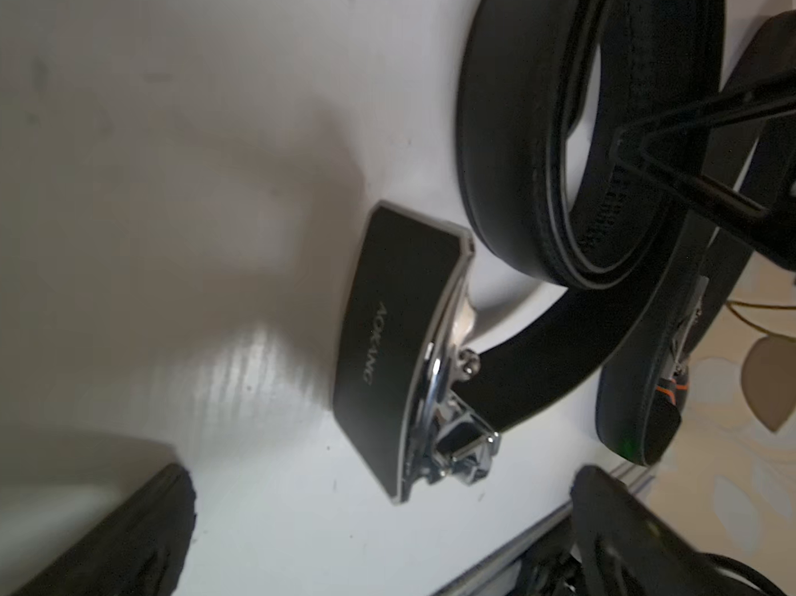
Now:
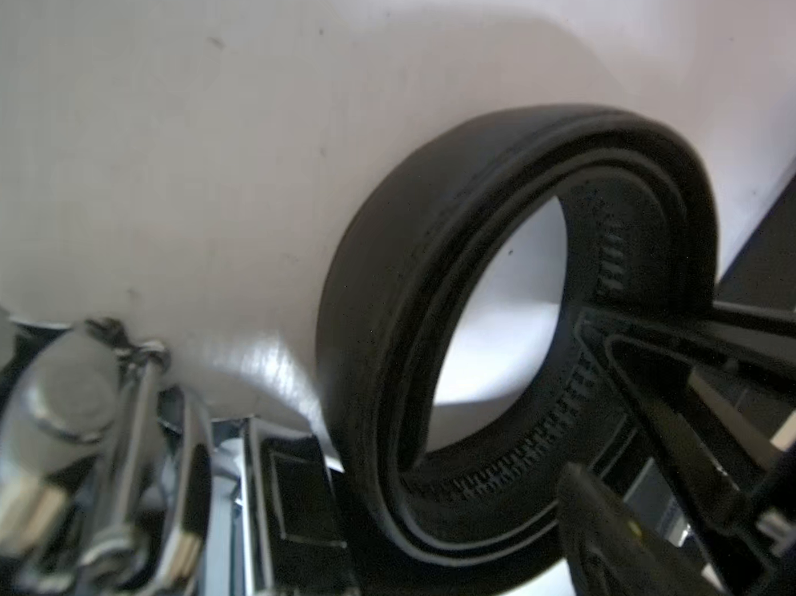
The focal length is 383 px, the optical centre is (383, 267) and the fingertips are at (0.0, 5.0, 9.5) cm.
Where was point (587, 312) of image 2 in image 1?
[620, 131]
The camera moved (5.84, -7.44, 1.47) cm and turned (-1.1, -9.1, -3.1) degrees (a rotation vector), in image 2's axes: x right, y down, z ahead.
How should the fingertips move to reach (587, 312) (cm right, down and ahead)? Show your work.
Match in image 1: (620, 131)
Lens distortion: small
Without the rotation = (620, 131) rotated by (1.1, 9.1, 3.1) degrees = (725, 121)
Shift in y = 121 − 312 = -191 px
Pixels from centre = 121 − 267 = -146 px
Depth = (focal length × move down − pixels from centre × move ahead) ÷ shift = (383 × (-7.44) − (-146) × 1.47) ÷ (-191) = (-2849.52 − (-214.62)) ÷ (-191) = -2634.9 ÷ (-191) = 13.8 cm
Right of the camera = (x − centre x) × depth ÷ focal length = (587 − 383) × 13.8 ÷ 383 = 7.4 cm
Down from the camera = (y − centre y) × depth ÷ focal length = (312 − 267) × 13.8 ÷ 383 = 1.6 cm
From the fingertips = (right, down, depth) − fingertips = (7.4, 1.6, 13.8) − (0.0, 5.0, 9.5) = (7.4, -3.4, 4.3) cm
If I closed now, would that point be between the fingertips? no
